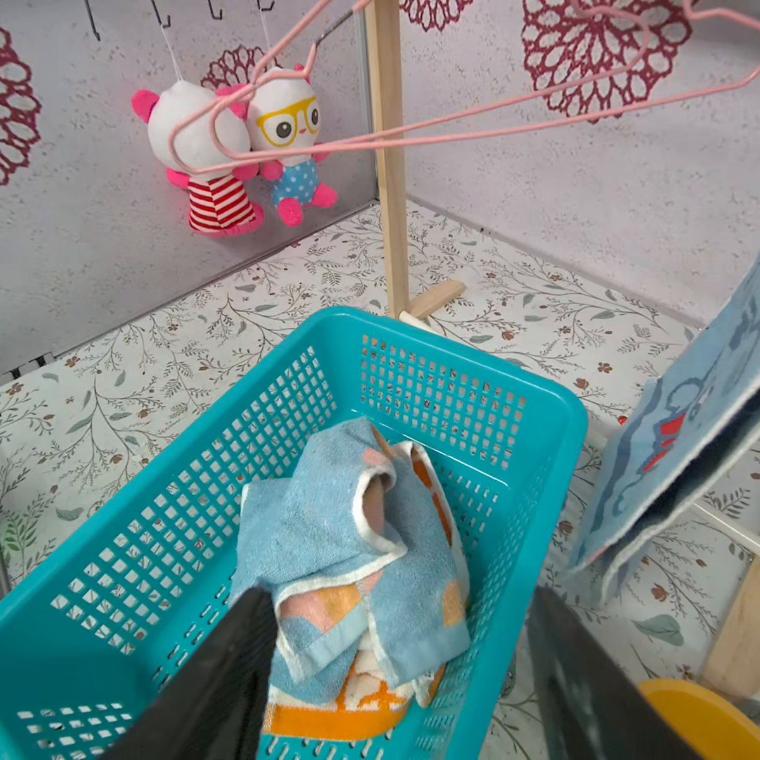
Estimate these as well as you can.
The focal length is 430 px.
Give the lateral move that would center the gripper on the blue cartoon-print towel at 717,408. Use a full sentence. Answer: Lining my fingers up with the blue cartoon-print towel at 717,408 takes a sideways move of 5.6 in right.
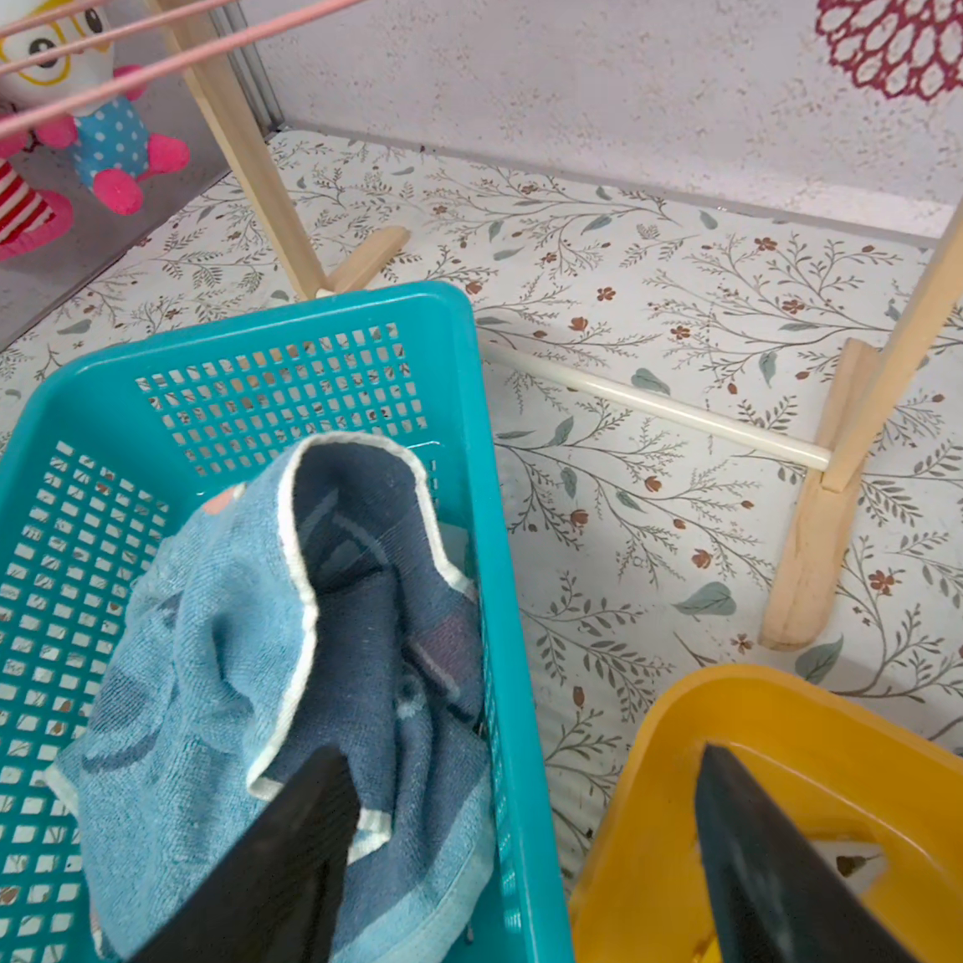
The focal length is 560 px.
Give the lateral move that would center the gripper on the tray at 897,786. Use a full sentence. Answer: Lining my fingers up with the tray at 897,786 takes a sideways move of 6.2 in right.
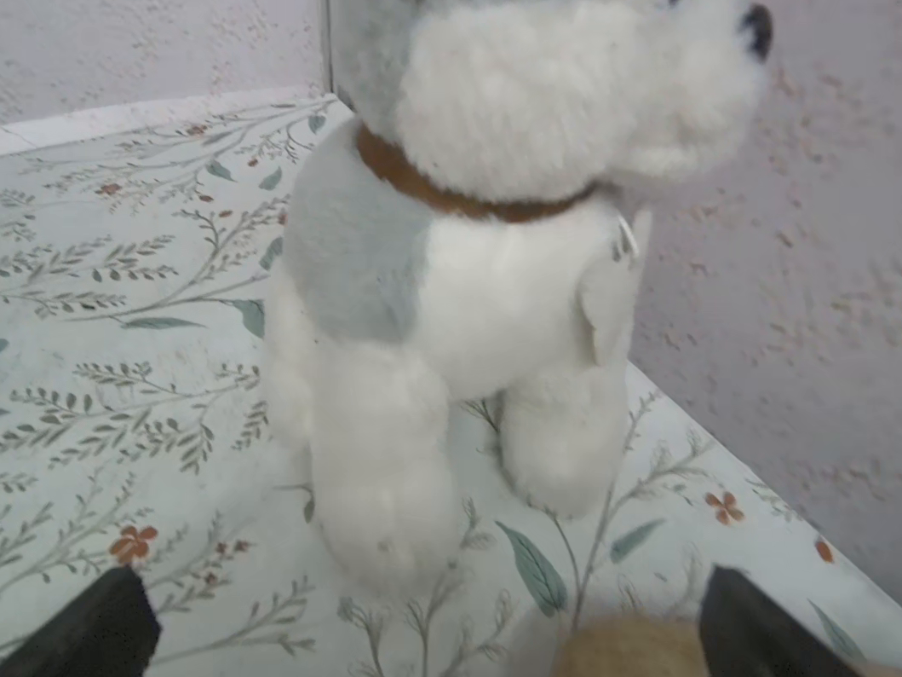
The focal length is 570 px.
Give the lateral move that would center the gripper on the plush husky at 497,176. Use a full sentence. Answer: Lining my fingers up with the plush husky at 497,176 takes a sideways move of 0.6 in right.
